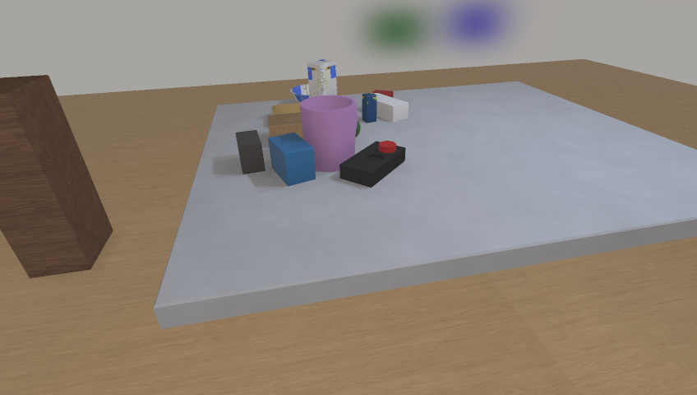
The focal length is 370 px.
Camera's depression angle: 30°
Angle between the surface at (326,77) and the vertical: 0°
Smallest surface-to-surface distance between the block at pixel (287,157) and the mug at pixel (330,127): 0.6 cm
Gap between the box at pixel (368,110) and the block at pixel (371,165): 14.4 cm
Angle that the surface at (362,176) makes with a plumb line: 0°
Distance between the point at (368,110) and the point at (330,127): 22.2 cm
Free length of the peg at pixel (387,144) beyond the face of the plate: 0.9 cm
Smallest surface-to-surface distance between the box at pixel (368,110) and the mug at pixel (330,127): 10.9 cm
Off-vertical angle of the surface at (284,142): 89°
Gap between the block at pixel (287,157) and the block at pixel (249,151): 1.0 cm
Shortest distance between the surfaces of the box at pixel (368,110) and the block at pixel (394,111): 1.7 cm
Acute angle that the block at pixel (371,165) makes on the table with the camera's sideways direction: 56°
